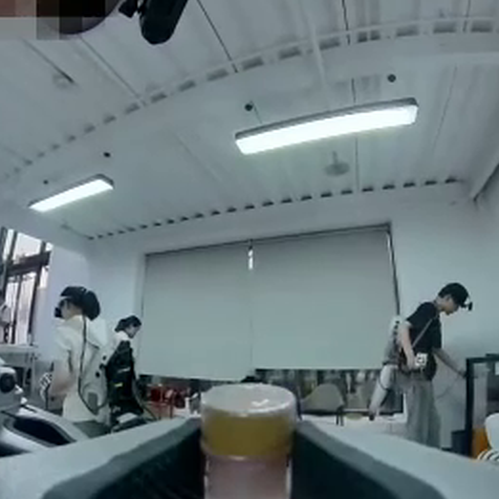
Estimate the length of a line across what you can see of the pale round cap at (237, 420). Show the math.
Actual size ≈ 3.2 cm
Endpoints: (201, 420), (293, 420)
Size in the image = 293 - 201 = 92 px
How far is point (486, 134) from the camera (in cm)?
209.3
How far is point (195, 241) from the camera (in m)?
4.186
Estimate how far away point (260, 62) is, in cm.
170.7
